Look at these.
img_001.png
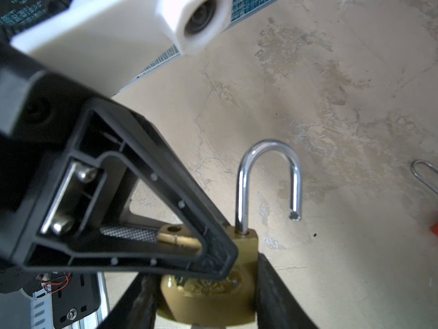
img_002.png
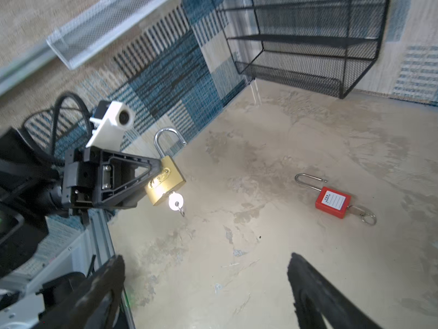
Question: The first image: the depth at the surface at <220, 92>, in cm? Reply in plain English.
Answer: The camera sees the surface at <220, 92> at a depth of 33.3 cm.

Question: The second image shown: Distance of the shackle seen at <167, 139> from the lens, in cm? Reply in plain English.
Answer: From the lens, the shackle seen at <167, 139> is about 66.0 cm away.

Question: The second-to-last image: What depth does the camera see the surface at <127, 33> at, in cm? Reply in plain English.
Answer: The distance between the lens and the surface at <127, 33> is 7.8 cm.

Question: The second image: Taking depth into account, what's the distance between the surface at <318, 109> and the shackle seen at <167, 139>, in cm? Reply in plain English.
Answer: The real-world distance between the surface at <318, 109> and the shackle seen at <167, 139> is approximately 48.0 cm.

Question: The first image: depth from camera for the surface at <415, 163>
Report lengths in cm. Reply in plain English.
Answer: The surface at <415, 163> is at a depth of 25.0 cm.

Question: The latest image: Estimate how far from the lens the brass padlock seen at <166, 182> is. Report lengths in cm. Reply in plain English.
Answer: The brass padlock seen at <166, 182> appears at a camera distance of 21.7 cm.

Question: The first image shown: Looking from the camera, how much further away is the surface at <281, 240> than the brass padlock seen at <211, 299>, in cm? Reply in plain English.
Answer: Depth-wise, the surface at <281, 240> exceeds the brass padlock seen at <211, 299> by 16.8 cm.

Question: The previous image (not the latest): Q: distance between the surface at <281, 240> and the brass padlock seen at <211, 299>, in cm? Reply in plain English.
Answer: The straight-line distance between the surface at <281, 240> and the brass padlock seen at <211, 299> is 19.1 cm.

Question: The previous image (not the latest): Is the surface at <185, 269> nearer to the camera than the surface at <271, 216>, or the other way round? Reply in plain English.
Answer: Comparing the surface at <271, 216> and the surface at <185, 269>, the smaller distance from the camera belongs to the surface at <185, 269>.

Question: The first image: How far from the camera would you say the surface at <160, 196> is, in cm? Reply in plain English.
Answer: The camera is separated from the surface at <160, 196> by 7.2 cm.

